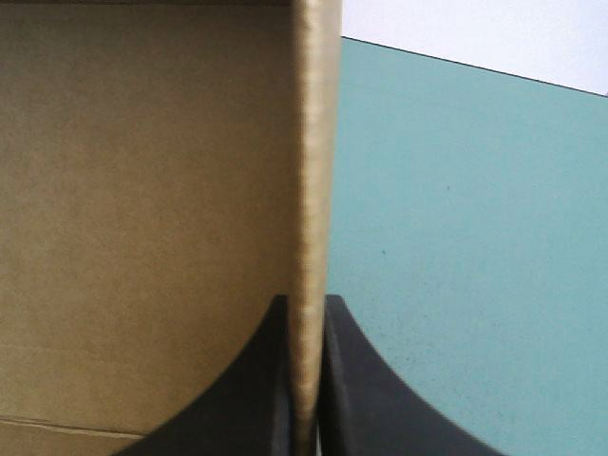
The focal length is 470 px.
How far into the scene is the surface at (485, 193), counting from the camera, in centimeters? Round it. 43 cm
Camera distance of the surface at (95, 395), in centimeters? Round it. 19 cm
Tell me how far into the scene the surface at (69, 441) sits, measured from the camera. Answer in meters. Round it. 0.19 m
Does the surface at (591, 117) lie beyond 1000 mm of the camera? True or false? false
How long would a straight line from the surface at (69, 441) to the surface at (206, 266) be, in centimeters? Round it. 10 cm
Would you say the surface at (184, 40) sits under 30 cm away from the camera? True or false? true
